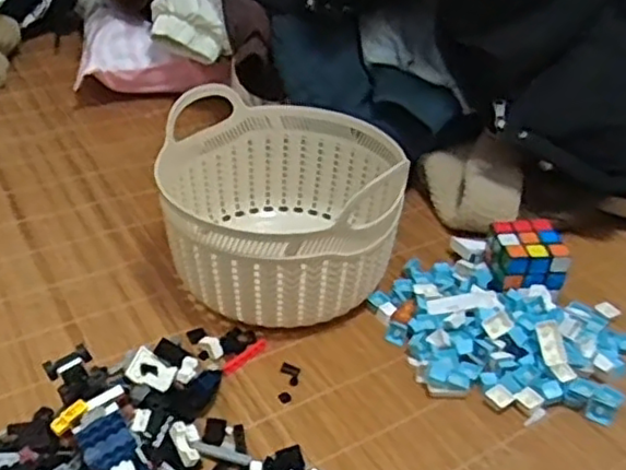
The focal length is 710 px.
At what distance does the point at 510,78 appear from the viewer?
2.473 ft

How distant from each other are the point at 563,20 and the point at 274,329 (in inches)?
16.95

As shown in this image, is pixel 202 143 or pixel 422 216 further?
pixel 422 216

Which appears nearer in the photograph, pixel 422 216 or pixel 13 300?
pixel 13 300

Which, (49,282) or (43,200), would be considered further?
(43,200)

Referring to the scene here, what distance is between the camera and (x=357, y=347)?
0.632 m

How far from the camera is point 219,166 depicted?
743 millimetres

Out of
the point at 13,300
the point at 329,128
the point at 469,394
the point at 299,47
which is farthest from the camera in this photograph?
the point at 299,47

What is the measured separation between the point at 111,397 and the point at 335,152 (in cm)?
36.4

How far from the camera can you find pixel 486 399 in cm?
57.8

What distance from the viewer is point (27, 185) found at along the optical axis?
81.0 cm

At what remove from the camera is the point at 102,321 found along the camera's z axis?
0.643 metres

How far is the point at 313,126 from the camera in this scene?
743mm

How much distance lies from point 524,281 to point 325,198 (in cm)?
22.9

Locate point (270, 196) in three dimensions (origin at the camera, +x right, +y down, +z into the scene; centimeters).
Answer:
(-4.7, -4.3, 78.0)

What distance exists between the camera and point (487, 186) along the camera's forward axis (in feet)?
2.507

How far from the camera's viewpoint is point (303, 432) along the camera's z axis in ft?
1.807

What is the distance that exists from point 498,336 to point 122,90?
61.9 cm

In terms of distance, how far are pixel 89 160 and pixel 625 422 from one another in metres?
0.646

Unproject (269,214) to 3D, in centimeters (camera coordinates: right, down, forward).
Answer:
(-4.7, -2.2, 76.7)

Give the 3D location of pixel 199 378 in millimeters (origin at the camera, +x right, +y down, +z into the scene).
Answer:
(-90, 114, 566)

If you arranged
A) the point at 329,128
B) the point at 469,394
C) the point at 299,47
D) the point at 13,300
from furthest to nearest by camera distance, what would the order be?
the point at 299,47, the point at 329,128, the point at 13,300, the point at 469,394

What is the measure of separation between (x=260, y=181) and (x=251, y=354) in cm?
22.4
